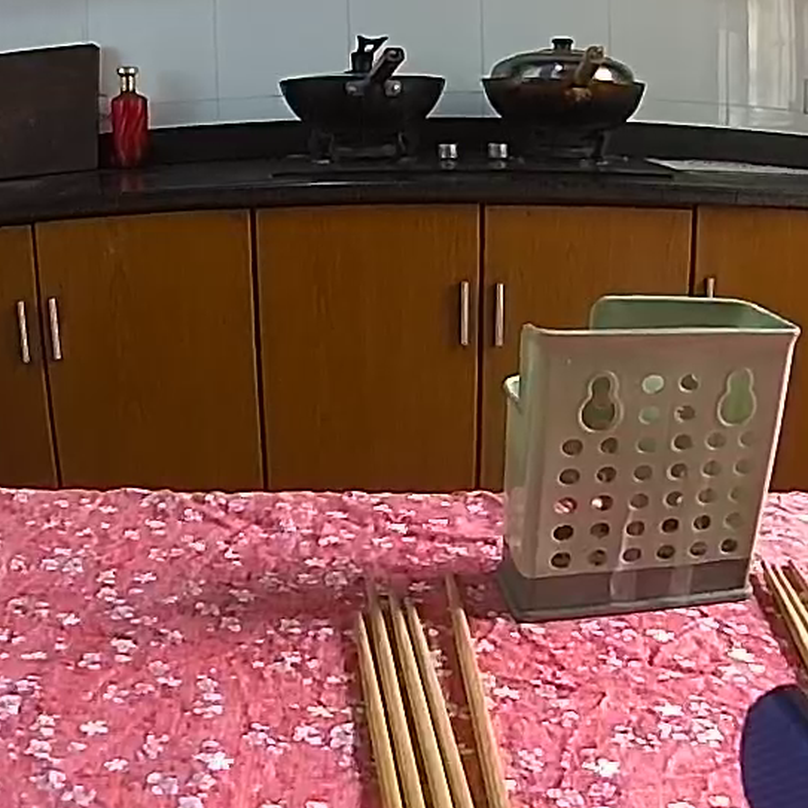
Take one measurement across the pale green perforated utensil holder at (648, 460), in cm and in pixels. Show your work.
Real size ≈ 15.7 cm
Opposite edges: (644, 608), (654, 296)
Size in the image = √((654 - 644)² + (608 - 296)²) = 312 px
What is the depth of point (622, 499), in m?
0.418
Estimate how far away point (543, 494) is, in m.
0.413
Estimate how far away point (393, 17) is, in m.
1.892
